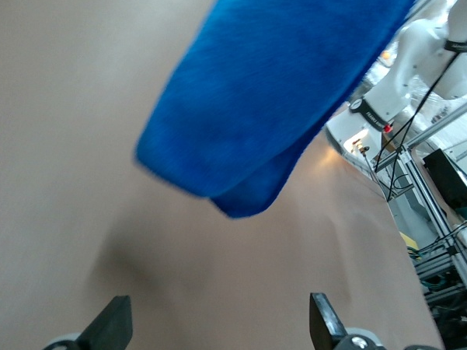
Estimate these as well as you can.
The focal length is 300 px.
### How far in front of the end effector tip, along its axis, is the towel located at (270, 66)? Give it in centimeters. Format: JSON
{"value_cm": 4.3}

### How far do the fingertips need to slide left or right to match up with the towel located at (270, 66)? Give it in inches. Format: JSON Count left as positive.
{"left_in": -1.2}

